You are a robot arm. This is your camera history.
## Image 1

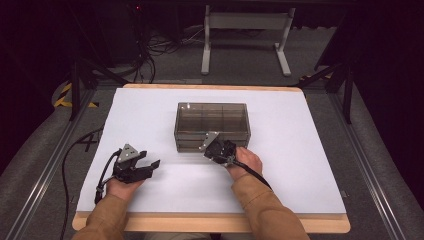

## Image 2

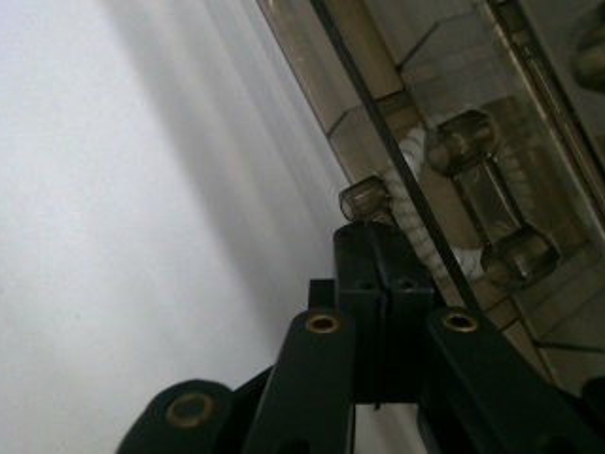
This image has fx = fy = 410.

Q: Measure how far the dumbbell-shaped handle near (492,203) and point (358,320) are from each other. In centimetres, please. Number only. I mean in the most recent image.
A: 3.5
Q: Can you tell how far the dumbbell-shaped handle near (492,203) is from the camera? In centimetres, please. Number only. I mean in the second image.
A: 7.7
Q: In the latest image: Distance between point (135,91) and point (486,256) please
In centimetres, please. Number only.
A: 10.2
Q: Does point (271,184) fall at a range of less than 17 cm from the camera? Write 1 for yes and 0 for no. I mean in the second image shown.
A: 1
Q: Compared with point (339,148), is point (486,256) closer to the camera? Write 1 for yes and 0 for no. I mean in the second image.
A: 1
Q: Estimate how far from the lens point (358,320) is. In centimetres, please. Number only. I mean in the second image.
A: 7.3
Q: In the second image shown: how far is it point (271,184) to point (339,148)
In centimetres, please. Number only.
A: 2.4
